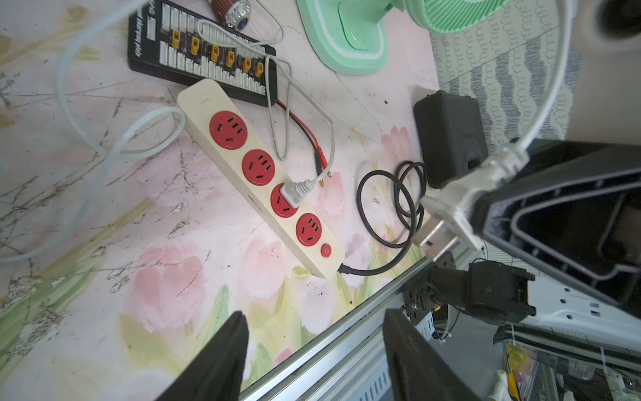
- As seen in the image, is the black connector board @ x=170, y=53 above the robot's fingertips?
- yes
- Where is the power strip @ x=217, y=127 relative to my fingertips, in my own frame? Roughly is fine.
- left: 96 millimeters, then up: 44 millimeters, then forward: 161 millimeters
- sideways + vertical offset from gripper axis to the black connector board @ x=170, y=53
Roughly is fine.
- left: 138 millimeters, then up: 104 millimeters
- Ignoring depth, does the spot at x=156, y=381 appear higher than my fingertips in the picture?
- no
